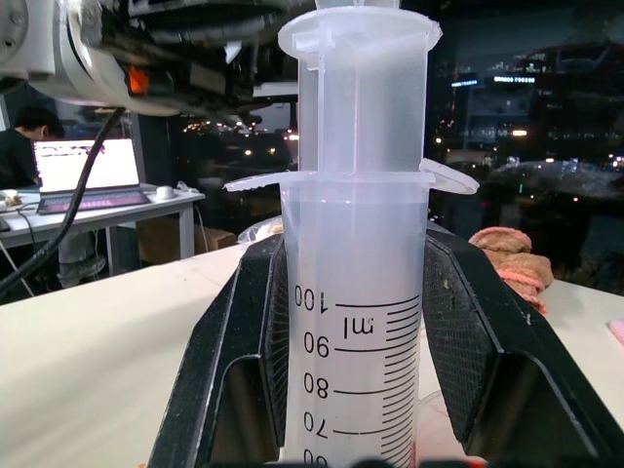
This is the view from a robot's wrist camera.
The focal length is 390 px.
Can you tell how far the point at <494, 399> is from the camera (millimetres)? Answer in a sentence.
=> The point at <494, 399> is at a depth of 61 millimetres.
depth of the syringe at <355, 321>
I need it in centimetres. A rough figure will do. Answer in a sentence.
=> The syringe at <355, 321> is at a depth of 8 centimetres.
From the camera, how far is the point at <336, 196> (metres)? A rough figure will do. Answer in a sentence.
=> Measured from the camera, the point at <336, 196> is 0.08 metres away.
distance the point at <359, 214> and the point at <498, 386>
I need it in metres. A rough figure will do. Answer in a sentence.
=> The point at <498, 386> lies at a distance from the point at <359, 214> of about 0.04 metres.
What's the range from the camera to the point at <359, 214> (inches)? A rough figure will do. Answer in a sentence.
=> The point at <359, 214> has a depth from the camera of 3 inches.
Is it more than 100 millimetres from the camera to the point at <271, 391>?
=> No
